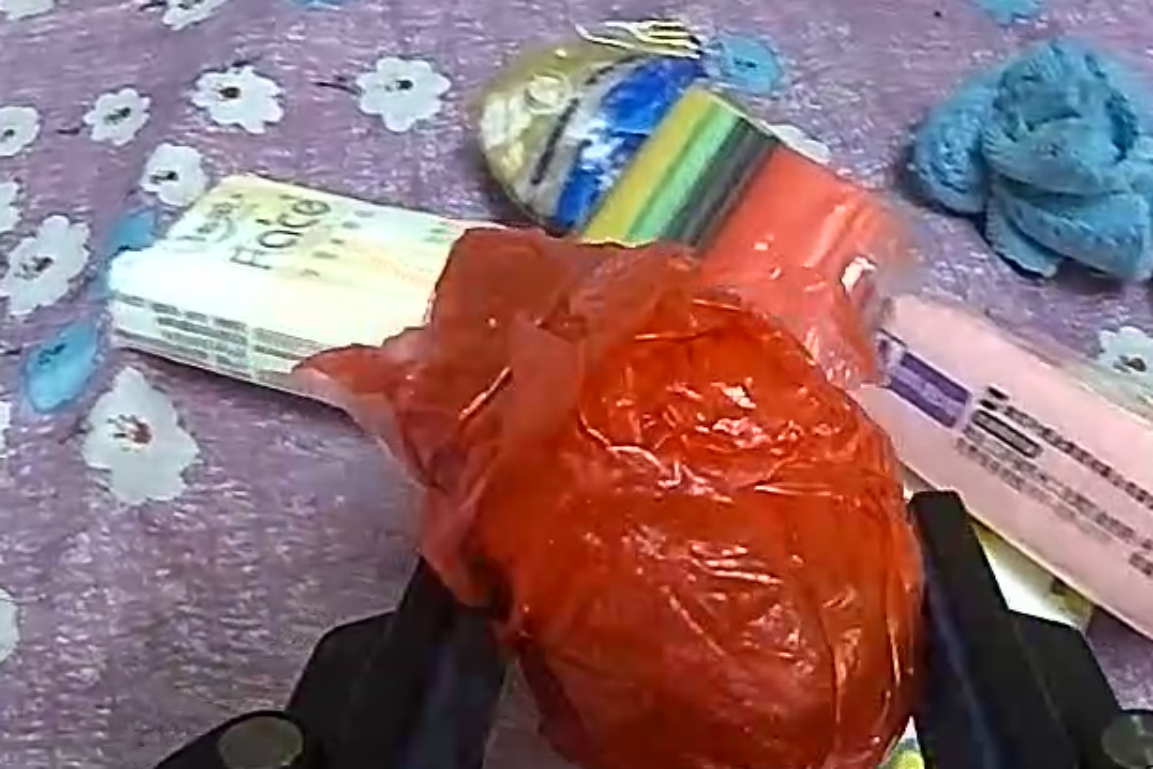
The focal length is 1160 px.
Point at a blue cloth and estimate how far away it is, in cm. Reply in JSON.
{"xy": [1058, 160], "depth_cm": 22.4}
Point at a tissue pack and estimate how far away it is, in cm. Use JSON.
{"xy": [280, 282], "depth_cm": 20.0}
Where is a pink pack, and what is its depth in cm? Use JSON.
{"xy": [1095, 497], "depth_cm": 15.3}
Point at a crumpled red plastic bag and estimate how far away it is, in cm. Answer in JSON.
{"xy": [702, 479], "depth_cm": 9.8}
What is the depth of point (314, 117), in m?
0.261
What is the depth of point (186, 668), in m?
0.167
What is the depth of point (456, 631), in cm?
9.4
